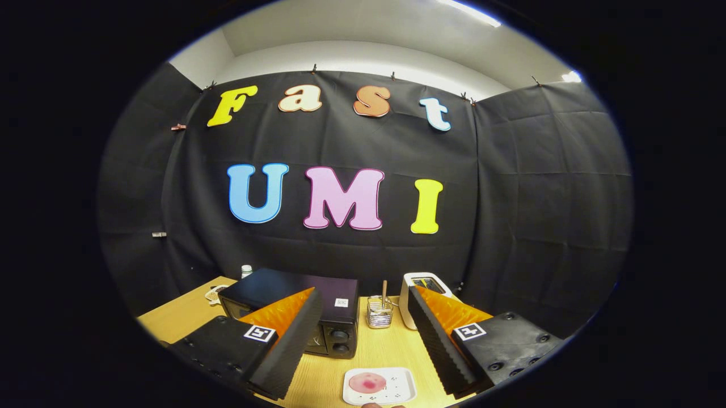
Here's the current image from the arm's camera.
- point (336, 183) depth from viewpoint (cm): 85
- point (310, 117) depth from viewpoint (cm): 83
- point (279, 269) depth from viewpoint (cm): 81
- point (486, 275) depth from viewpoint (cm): 87
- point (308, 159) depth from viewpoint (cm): 84
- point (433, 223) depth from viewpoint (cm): 92
